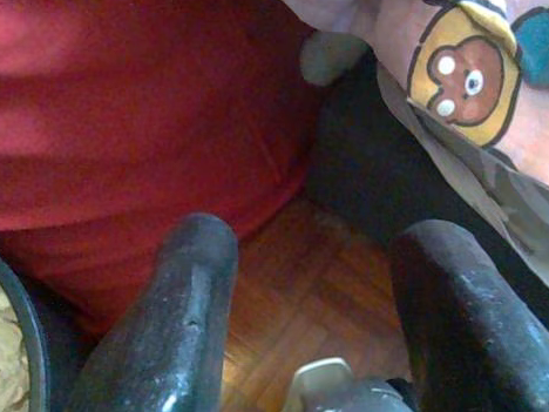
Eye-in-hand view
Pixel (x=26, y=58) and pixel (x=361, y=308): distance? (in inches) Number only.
18.2

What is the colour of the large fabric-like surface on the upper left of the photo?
Deep red

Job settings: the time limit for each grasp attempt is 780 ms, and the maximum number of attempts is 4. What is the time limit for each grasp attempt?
780 ms

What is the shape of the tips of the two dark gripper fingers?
The tips are rounded.

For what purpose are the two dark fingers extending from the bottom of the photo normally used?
They are normally used to grasp and hold objects.

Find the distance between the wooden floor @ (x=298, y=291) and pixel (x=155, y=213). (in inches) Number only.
9.1

